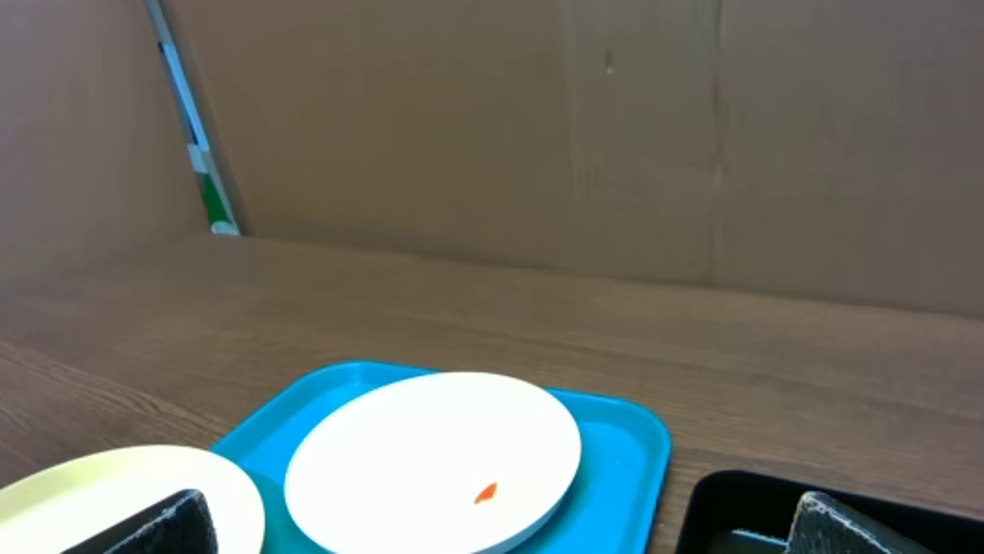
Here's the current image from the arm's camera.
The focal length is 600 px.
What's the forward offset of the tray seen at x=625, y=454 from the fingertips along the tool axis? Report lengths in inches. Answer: 9.7
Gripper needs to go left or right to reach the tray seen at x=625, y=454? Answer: right
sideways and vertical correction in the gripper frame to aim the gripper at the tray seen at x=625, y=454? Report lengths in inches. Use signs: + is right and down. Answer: 3.2, 7.2
